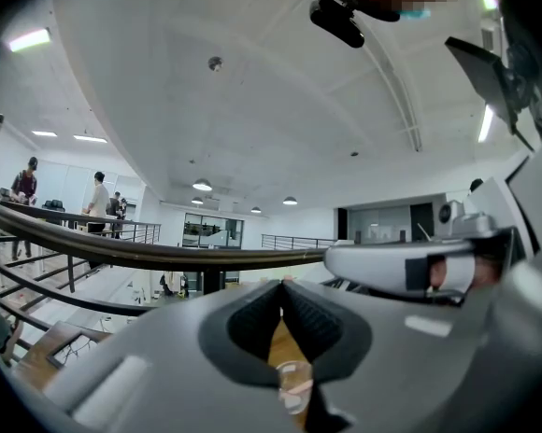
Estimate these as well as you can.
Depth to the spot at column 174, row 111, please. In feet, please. Approx. 7.7 ft
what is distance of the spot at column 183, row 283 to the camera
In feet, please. Approx. 20.3 ft
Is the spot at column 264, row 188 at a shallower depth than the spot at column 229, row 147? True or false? False
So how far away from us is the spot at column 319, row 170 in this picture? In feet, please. Approx. 15.4 ft
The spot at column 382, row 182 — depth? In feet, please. Approx. 11.0 ft
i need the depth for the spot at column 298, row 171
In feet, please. Approx. 16.1 ft
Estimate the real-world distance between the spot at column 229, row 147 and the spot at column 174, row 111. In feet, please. Approx. 5.8 ft
